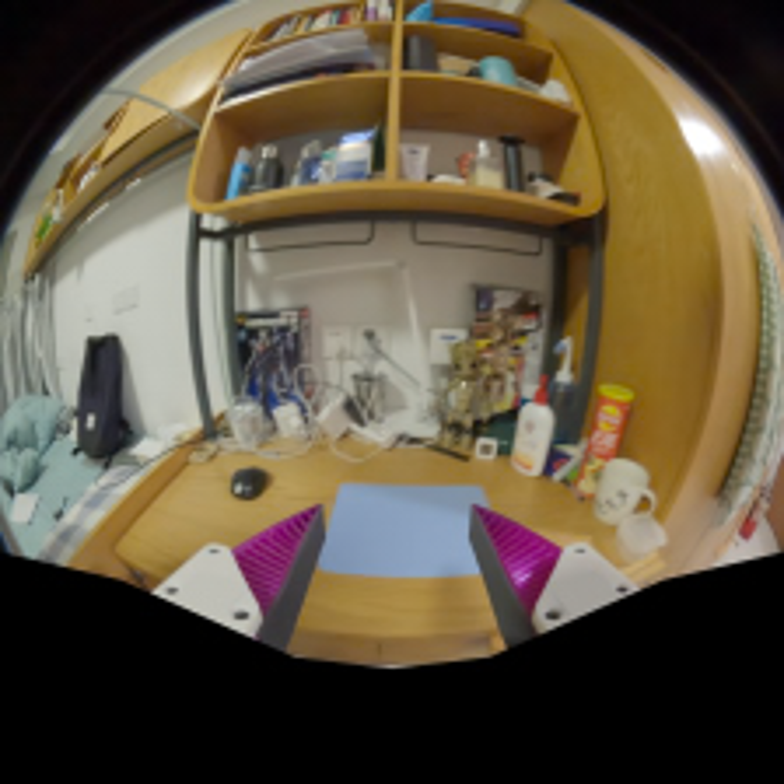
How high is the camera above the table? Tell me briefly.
The camera is at 35.3cm.
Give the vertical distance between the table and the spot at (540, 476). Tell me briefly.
Its height is 0.0cm.
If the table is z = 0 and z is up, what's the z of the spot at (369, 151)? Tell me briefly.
Its height is 62.2cm.
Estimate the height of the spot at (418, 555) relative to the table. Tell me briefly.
Its height is 0.0cm.
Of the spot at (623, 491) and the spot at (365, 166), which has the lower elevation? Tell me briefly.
The spot at (623, 491) is lower.
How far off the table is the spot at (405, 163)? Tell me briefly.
It's 60.5cm up.
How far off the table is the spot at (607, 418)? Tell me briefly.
Its height is 16.7cm.
